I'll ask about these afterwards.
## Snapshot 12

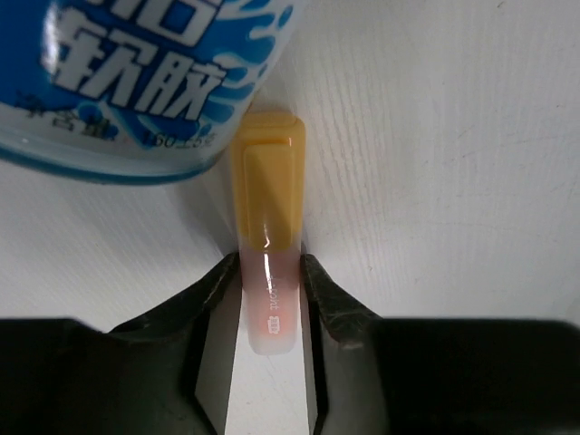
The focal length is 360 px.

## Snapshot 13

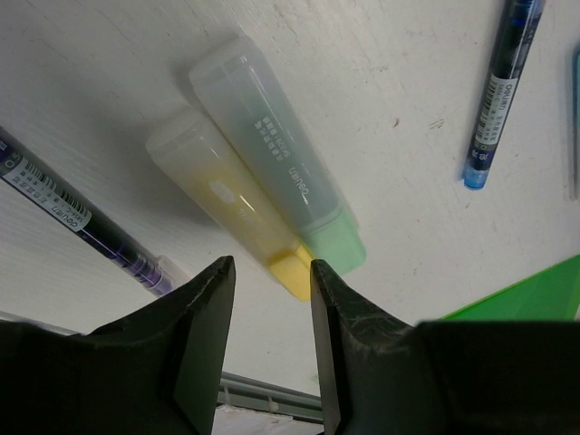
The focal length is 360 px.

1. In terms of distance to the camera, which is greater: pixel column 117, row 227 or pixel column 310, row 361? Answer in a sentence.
Pixel column 310, row 361 is farther.
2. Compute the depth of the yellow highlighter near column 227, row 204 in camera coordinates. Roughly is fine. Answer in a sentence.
The yellow highlighter near column 227, row 204 sits about 13 cm away.
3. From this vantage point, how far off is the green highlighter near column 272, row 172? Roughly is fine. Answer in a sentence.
I'd estimate 13 cm.
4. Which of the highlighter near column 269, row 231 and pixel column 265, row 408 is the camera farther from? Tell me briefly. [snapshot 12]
Farther: pixel column 265, row 408
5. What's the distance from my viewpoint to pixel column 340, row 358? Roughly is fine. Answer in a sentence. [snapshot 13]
Pixel column 340, row 358 sits about 6 cm away.
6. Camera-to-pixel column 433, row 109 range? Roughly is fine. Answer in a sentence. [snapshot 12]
The camera is 11 cm from pixel column 433, row 109.
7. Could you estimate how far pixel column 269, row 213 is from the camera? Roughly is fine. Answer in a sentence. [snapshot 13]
It's about 14 cm away.
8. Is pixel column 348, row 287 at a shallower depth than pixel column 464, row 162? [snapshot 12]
nope
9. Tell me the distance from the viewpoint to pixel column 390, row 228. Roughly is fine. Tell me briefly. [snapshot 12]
About 14 cm.
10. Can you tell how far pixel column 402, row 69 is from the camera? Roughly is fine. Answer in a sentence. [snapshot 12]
It's 10 cm away.
